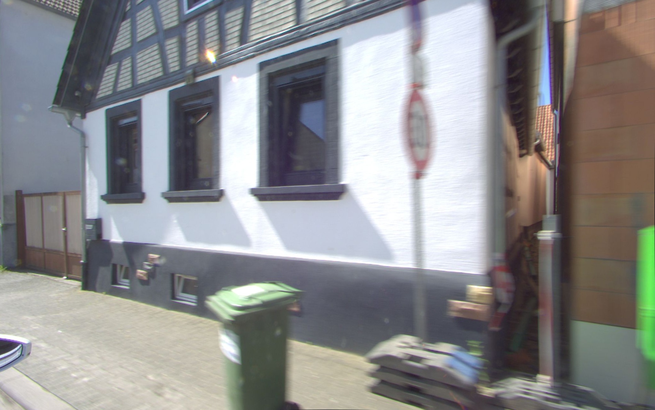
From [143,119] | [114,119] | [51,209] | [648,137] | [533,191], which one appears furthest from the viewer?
[533,191]

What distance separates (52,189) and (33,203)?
1.17m

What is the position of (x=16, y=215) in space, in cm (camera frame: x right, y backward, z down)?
(-810, -871, 11)

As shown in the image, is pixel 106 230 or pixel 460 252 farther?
pixel 106 230

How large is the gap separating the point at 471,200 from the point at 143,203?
491 centimetres

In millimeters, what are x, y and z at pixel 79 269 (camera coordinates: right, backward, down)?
(-5270, -7101, 1173)

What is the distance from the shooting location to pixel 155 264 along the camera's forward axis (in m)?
5.07

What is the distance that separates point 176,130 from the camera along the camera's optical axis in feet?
16.0

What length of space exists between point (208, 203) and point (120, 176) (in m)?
2.47

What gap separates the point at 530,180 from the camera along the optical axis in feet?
41.8

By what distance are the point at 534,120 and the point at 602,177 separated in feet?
16.5

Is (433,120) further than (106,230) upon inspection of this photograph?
No

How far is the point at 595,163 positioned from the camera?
2.71m

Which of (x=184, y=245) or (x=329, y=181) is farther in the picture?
(x=184, y=245)

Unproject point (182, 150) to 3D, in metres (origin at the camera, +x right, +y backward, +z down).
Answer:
(-2.15, -4.92, -0.86)

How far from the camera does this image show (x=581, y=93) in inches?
108

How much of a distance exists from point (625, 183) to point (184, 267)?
4855 mm

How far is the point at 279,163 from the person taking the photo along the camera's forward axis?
13.0 ft

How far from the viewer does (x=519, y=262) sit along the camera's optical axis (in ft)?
17.4

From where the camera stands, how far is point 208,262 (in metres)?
4.45

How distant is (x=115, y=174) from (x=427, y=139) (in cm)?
559

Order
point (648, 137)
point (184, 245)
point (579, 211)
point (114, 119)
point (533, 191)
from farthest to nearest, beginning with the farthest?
point (533, 191)
point (114, 119)
point (184, 245)
point (579, 211)
point (648, 137)

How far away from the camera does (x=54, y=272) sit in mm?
7985
